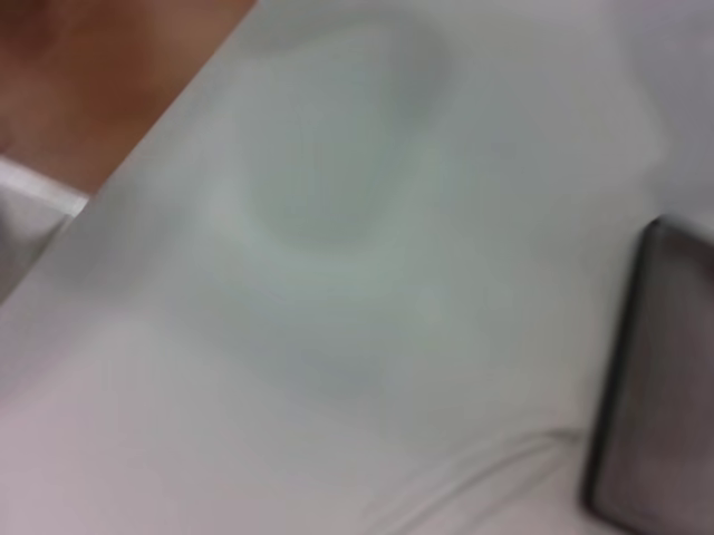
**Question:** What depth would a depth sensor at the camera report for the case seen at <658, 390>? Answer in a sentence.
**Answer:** The depth is 31.0 cm.

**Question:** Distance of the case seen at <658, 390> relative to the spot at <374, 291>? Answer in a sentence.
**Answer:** That's roughly 13.7 cm.

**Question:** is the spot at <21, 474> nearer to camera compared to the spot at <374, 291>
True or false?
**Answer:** True

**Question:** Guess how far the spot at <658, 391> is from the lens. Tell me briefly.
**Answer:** About 31.0 cm from the camera.

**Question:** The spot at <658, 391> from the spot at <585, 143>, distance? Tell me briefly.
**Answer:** Around 13.6 cm, point to point.

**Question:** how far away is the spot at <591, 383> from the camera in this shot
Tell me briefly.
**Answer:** About 30.8 cm from the camera.

